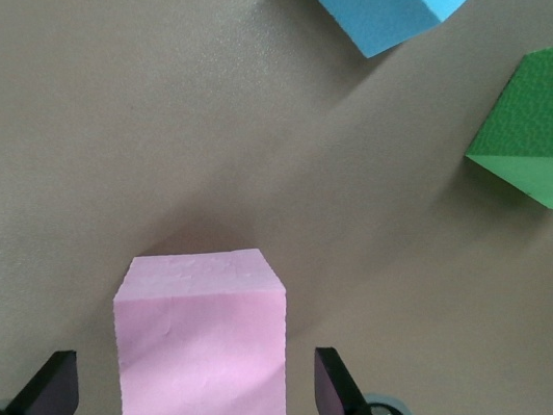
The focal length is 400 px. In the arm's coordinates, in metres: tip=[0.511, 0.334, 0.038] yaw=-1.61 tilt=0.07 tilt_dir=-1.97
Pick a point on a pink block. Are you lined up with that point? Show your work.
Pink block: at (201, 316)
Going straight down, the gripper lands at: (196, 355)
Error right in the picture ≈ 0.002 m
Error up in the picture ≈ 0.023 m
Picture right, in the arm's axes = (cos(yaw), sin(yaw)) = (cos(-1.61), sin(-1.61)) = (-0.039, -0.999)
Picture up, in the arm's axes = (-sin(yaw), cos(yaw)) = (0.999, -0.039)
Move = error right × picture right + error up × picture up = 0.002 × (-0.039, -0.999) + 0.023 × (0.999, -0.039) = (0.023, -0.003) m
New position = tip + move = (0.511, 0.334) + (0.023, -0.003) = (0.534, 0.331) m
Distance to move = √(0.023² + (-0.003)²) = 0.023 m
Lined up (within 0.02 m)? 0.023 ≥ 0.02, so no
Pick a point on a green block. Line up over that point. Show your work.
Green block: at (512, 145)
Going straight down, the gripper lands at: (196, 355)
Error right in the picture ≈ 0.148 m
Error up in the picture ≈ 0.084 m
Picture right, in the arm's axes = (cos(yaw), sin(yaw)) = (cos(-1.61), sin(-1.61)) = (-0.039, -0.999)
Picture up, in the arm's axes = (-sin(yaw), cos(yaw)) = (0.999, -0.039)
Move = error right × picture right + error up × picture up = 0.148 × (-0.039, -0.999) + 0.084 × (0.999, -0.039) = (0.078, -0.151) m
New position = tip + move = (0.511, 0.334) + (0.078, -0.151) = (0.589, 0.183) m
Distance to move = √(0.078² + (-0.151)²) = 0.170 m
Lined up before moving (within 0.02 m)? 0.170 ≥ 0.02, so no
